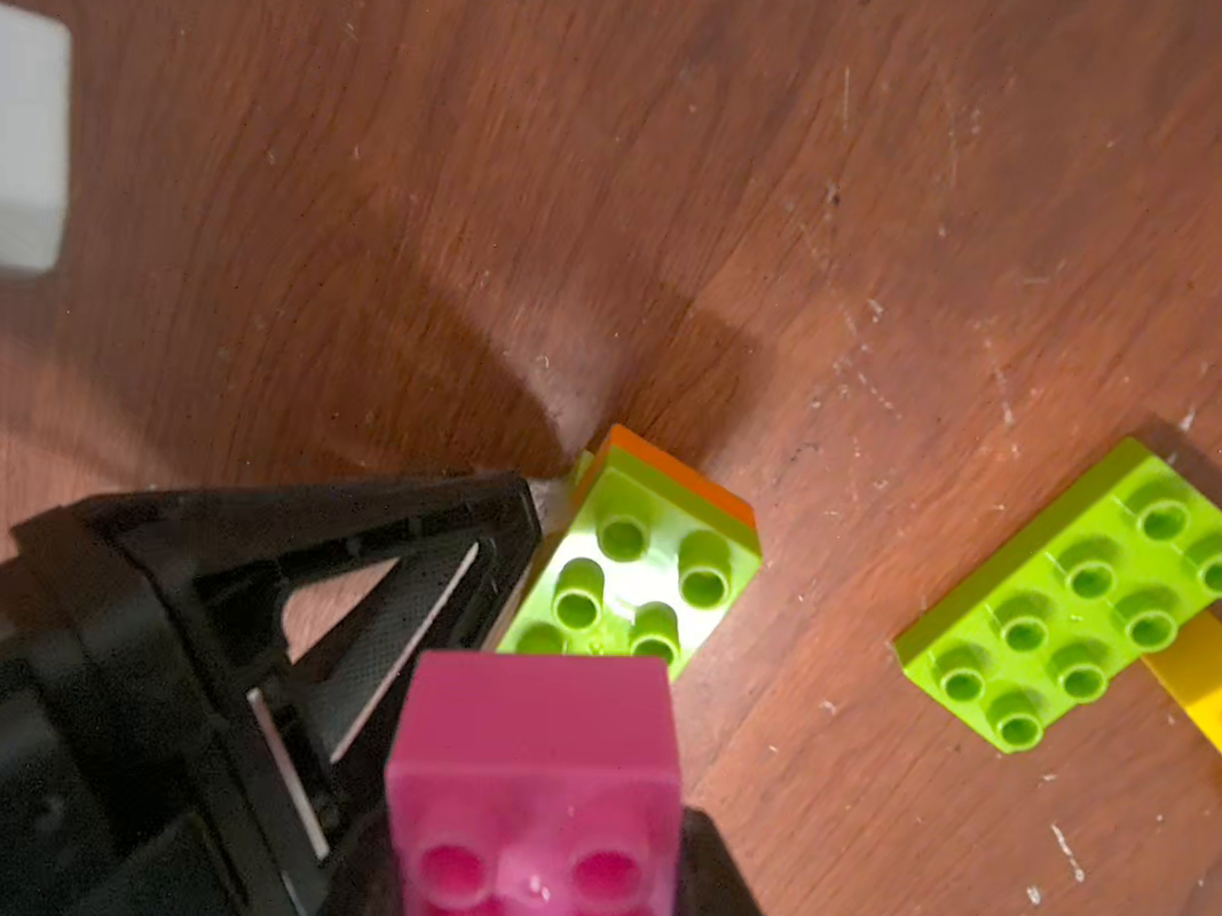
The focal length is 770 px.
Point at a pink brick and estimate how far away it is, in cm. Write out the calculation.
Position in the image: (531, 739)
Edge pixels: (392, 832), (679, 842)
Apparent span = sqrt((679 - 392)^2 + (842 - 832)^2) = 287 px
Physical span: about 3.0 cm
Depth = focal length * physical span / apparent span = 770 * 3.0 / 287 = 8.0 cm
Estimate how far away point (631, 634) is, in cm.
15.5
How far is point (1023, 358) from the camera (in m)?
0.152
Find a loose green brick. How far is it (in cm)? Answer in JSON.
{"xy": [1081, 595], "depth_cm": 15.3}
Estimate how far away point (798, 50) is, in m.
0.140
